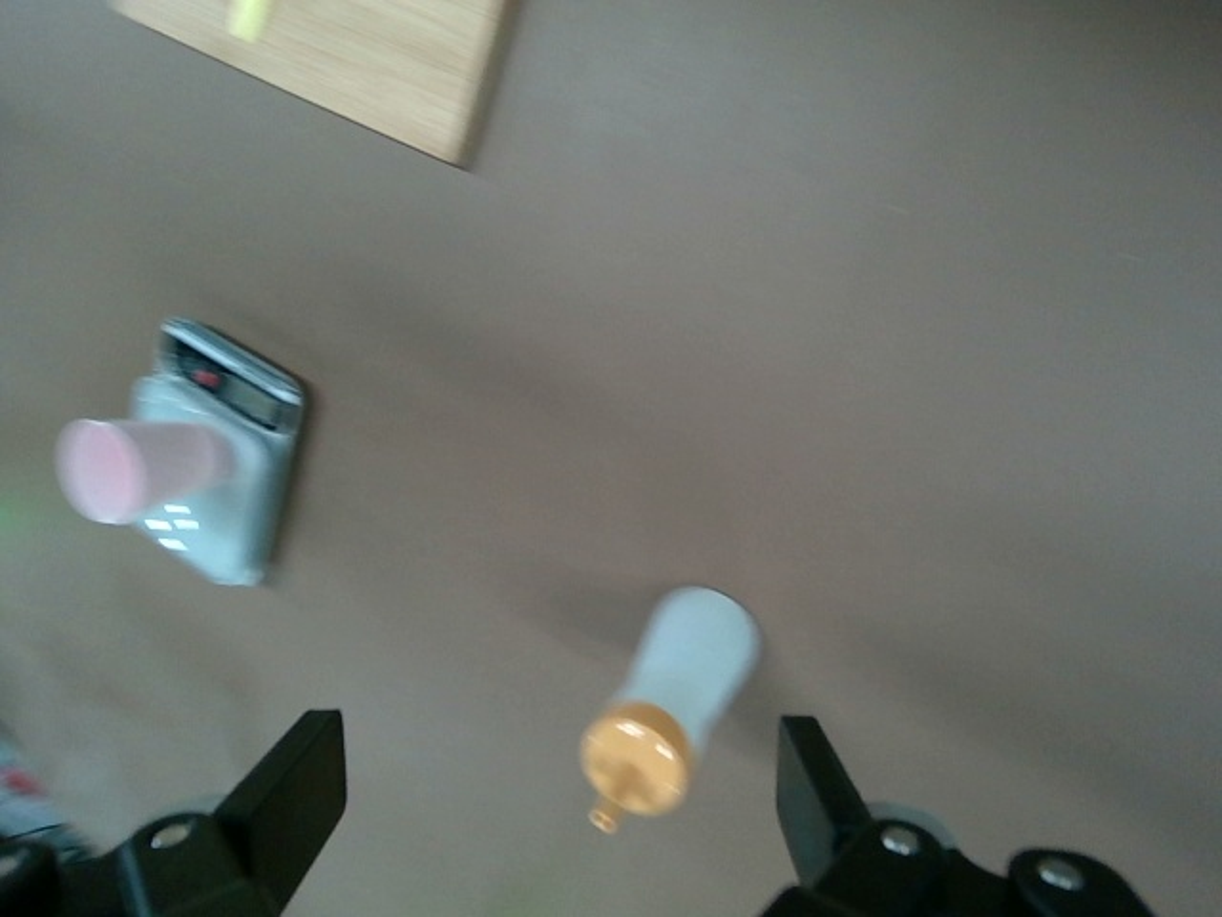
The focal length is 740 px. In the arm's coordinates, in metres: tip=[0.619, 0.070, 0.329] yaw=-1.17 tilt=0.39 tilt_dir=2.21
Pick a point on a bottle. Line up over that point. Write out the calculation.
Bottle: pixel (697, 650)
Where the gripper would land: (788, 455)
Offset right in the picture ~ -0.043 m
Offset up in the picture ~ -0.114 m
Picture right, in the arm's axes = (cos(yaw), sin(yaw)) = (cos(-1.17), sin(-1.17)) = (0.390, -0.921)
Picture up, in the arm's axes = (-sin(yaw), cos(yaw)) = (0.921, 0.390)
Move = offset right * picture right + offset up * picture up = -0.043 * (0.390, -0.921) + (-0.114) * (0.921, 0.390) = (-0.122, -0.005) m
Goal = tip + move = (0.619, 0.070) + (-0.122, -0.005) = (0.497, 0.065) m
Length of the move = sqrt((-0.122)**2 + (-0.005)**2) = 0.122 m
Already lined up (within 0.02 m)? 0.122 >= 0.02, so no
